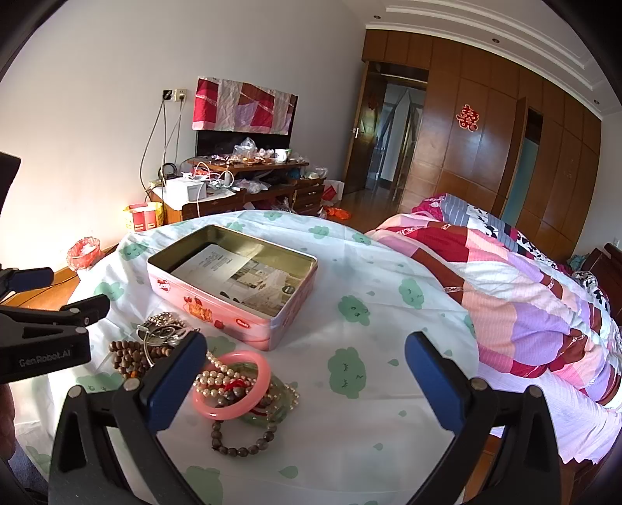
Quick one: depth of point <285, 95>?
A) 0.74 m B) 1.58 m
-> B) 1.58 m
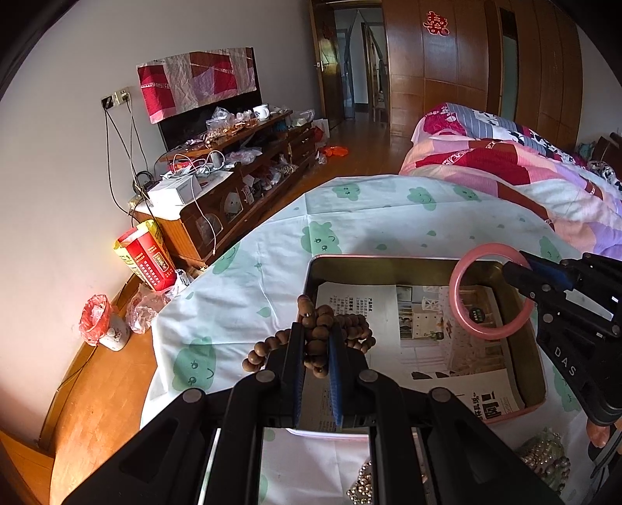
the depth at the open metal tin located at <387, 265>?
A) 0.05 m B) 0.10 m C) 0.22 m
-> C) 0.22 m
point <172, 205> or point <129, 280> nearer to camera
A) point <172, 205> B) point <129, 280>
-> A) point <172, 205>
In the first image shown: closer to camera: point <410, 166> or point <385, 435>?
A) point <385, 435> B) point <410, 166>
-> A) point <385, 435>
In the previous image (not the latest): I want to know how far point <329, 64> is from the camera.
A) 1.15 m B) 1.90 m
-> B) 1.90 m
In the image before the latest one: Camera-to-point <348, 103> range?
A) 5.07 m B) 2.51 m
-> B) 2.51 m
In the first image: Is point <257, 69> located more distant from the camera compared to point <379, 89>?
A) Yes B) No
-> B) No
